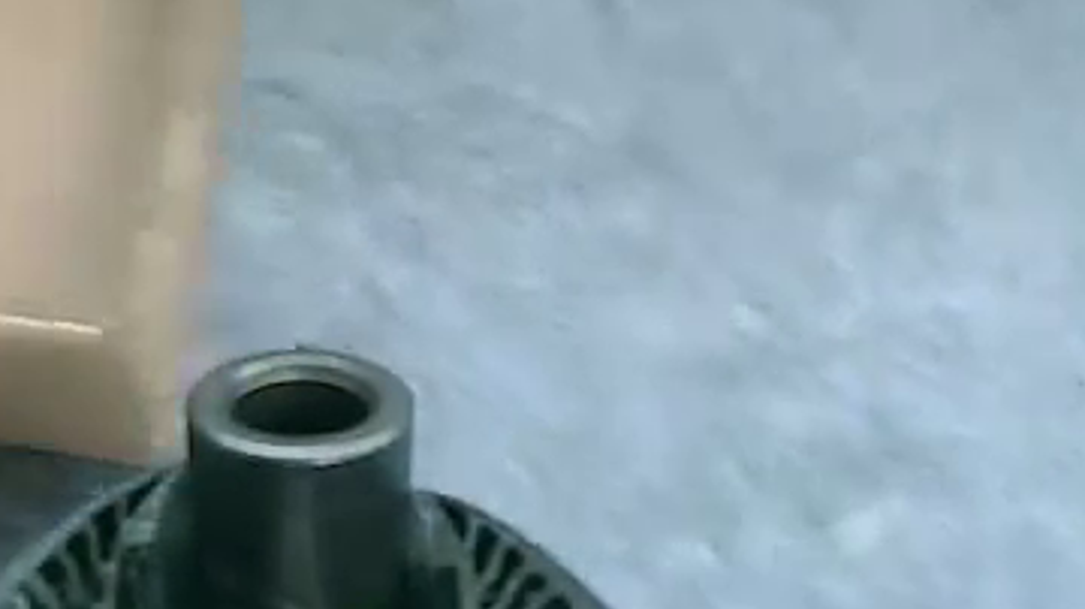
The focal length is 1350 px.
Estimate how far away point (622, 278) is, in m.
0.248
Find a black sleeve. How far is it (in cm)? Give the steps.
Position in the image: (290, 586)
Edge pixels: (190, 567), (410, 585)
Size in pixels = sqrt((410 - 190)**2 + (585 - 567)**2) = 221 px
Real size ~ 1.9 cm
Distance = focal length * real size / size in pixels = 1350 * 1.9 / 221 = 11.6 cm
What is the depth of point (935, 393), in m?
0.239
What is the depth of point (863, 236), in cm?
25.2
